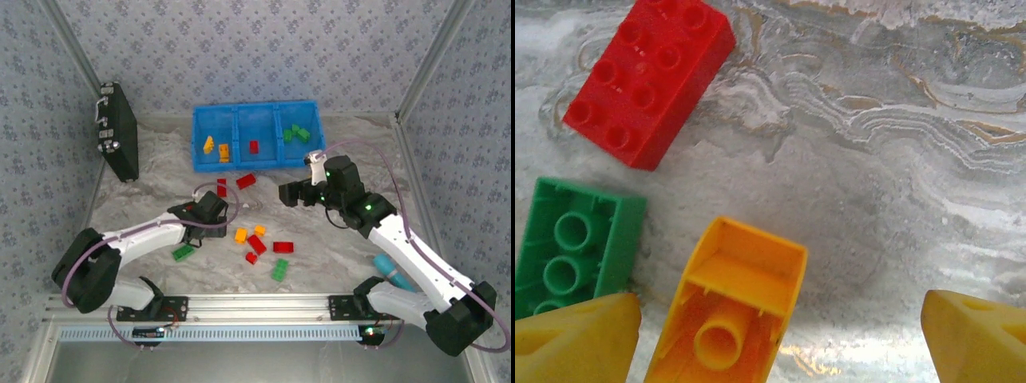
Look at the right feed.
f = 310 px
Sideways, where's the red brick at (647, 75) compared to the fingertips, in millimeters? A rough figure will do. Say it as you would aloud.
left: forty-seven millimetres
Need the left-right offset of the green brick at (575, 247) wrt the fingertips. Answer in millimeters. A rough figure will do. Say it as you would aloud.
left: seventy millimetres
Quick one: depth of the red brick at (647, 75), in millimeters? A rough figure will do. Say it as you would aloud.
one hundred ten millimetres
How far above or below the gripper's pointing line is the green brick at (575, 247) in the wrist camera image, in millimeters? A rough figure will do. Say it as you would aloud.
up: eight millimetres
